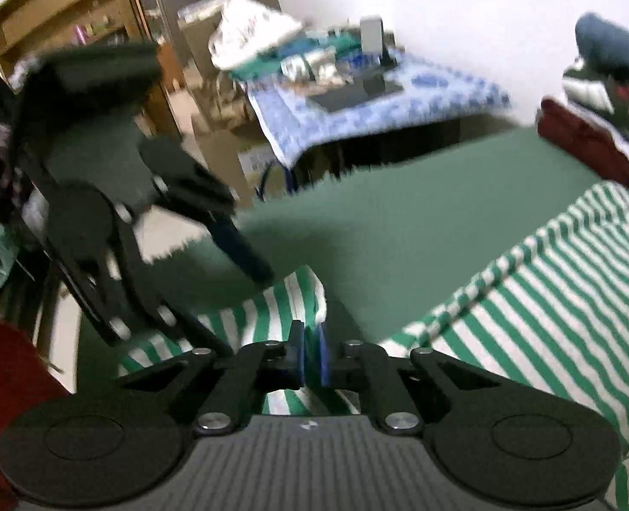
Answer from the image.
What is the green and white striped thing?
It is a piece of striped fabric, possibly a garment.

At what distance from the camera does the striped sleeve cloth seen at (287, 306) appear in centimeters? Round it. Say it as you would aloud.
Twenty-two centimetres

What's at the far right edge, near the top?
It is a stack of folded fabric items, including a dark red one.

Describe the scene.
A black gripper is closed around striped fabric lying on a green surface, with another black robotic arm or gripper at the left. Behind it are a cluttered table with a blue and white patterned cover, a cardboard box and a white wall. Folded fabrics are stacked at the right.

